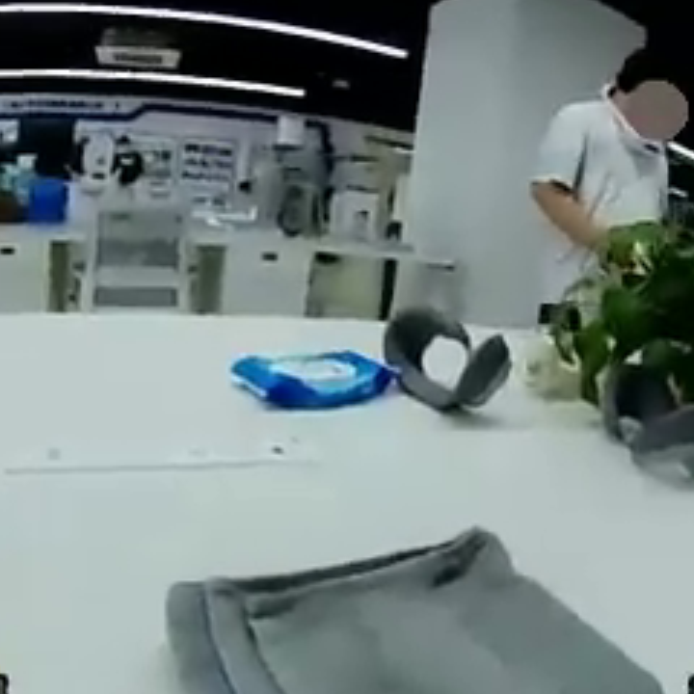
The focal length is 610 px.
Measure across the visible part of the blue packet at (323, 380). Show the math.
Physical span ≈ 18.4 cm
Edge pixels: (242, 385), (392, 376)
Span in pixels = √((392 - 242)² + (385 - 376)²) = 150 px
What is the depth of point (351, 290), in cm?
435.4
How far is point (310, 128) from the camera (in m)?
5.869
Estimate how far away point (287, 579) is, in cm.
29.7
